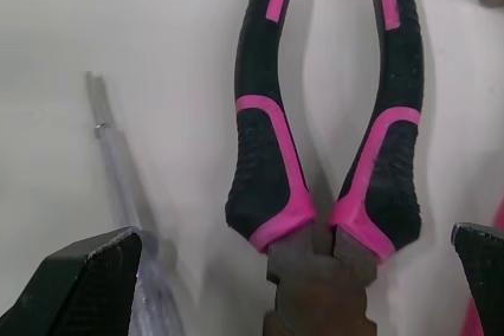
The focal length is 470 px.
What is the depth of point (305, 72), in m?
0.148
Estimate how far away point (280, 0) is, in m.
0.139
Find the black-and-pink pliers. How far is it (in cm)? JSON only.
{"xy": [318, 334], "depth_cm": 10.2}
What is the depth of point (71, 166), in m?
0.134
